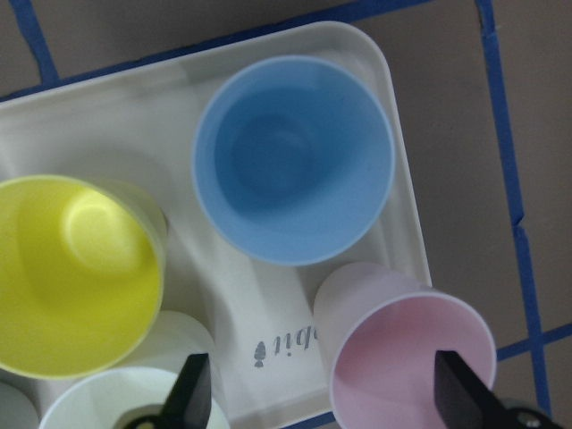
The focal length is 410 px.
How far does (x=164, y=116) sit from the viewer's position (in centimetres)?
21.9

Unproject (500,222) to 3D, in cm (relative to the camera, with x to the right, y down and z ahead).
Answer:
(13.7, 0.4, 26.6)

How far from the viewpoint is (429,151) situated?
0.250 m

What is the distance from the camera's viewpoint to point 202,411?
0.443ft

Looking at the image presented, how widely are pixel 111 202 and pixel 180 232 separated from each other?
0.039 m

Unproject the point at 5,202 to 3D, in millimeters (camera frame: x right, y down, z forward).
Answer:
(-104, -5, 152)

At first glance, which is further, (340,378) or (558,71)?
(558,71)

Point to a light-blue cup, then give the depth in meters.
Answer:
(295, 161), 0.230 meters

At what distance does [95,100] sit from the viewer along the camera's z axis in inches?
8.37

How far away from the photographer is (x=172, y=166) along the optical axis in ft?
0.732

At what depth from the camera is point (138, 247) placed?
0.224 metres

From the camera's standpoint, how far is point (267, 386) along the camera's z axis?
0.260 m

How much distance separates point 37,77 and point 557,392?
1.277ft

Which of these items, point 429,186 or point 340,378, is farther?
point 429,186

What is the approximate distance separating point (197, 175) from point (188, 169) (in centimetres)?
7.9

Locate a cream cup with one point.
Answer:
[108,407]

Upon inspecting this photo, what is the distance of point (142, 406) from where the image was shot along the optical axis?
0.227 m

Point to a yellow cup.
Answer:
(76,278)

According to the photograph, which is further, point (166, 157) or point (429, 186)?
point (429, 186)

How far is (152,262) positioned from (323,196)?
9.8cm
